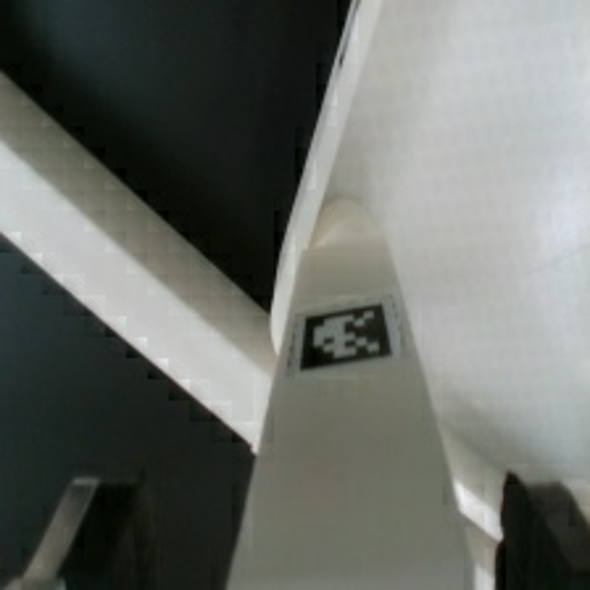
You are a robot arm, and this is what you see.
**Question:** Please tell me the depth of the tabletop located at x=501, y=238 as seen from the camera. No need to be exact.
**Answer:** 178mm

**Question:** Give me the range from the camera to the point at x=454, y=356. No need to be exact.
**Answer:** 191mm

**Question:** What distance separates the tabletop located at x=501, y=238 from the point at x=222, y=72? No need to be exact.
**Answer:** 123mm

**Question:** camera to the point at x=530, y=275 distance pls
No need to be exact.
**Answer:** 181mm

